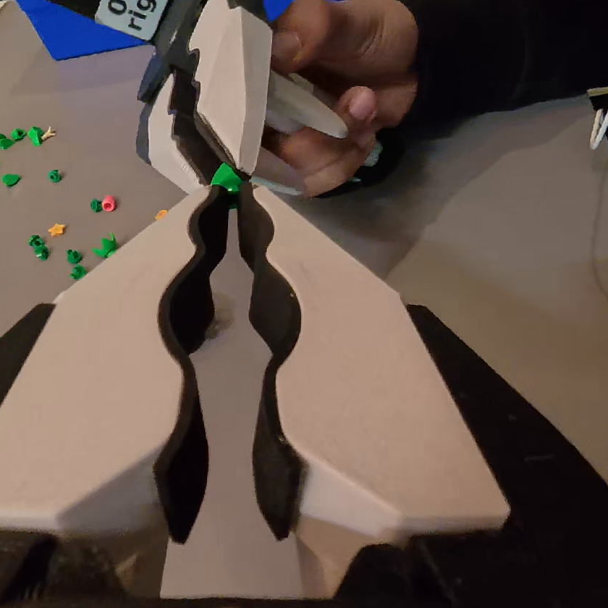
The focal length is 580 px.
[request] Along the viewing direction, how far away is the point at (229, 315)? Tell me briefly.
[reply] From where the picture was taken, the point at (229, 315) is about 27.4 cm away.
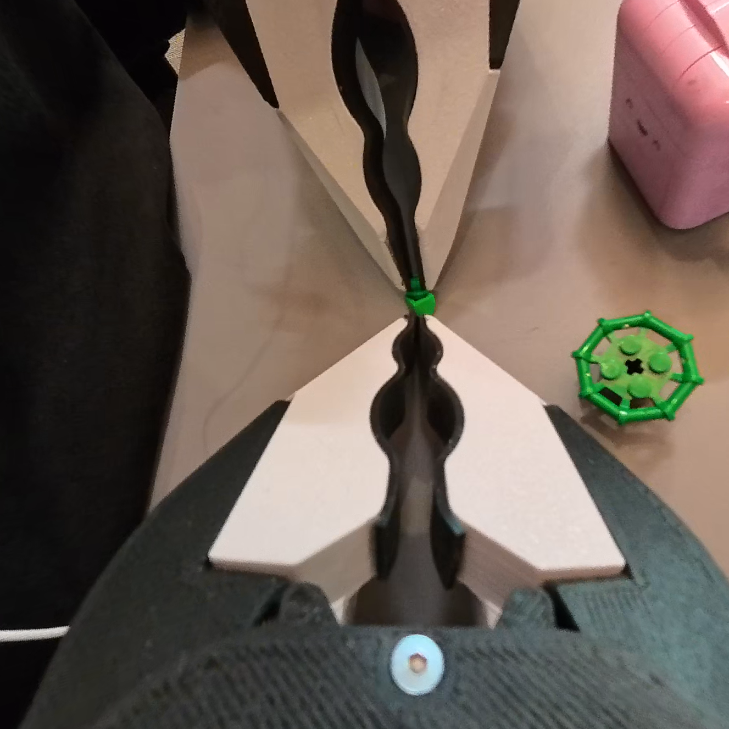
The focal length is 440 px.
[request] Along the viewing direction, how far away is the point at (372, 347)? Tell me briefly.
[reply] From where the picture was taken, the point at (372, 347) is about 11.3 cm away.
